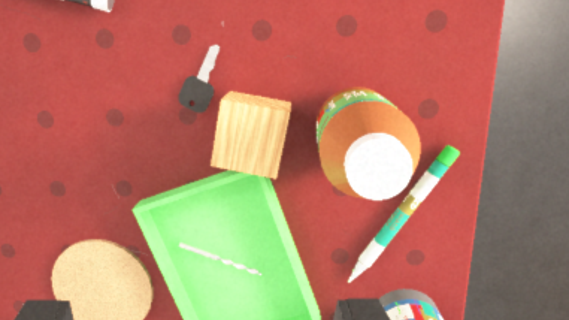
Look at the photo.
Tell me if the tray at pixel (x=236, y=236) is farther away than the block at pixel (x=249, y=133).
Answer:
yes
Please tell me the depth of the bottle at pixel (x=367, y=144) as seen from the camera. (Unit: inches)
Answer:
9.1 inches
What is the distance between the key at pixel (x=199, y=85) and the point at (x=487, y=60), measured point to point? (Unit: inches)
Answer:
7.4 inches
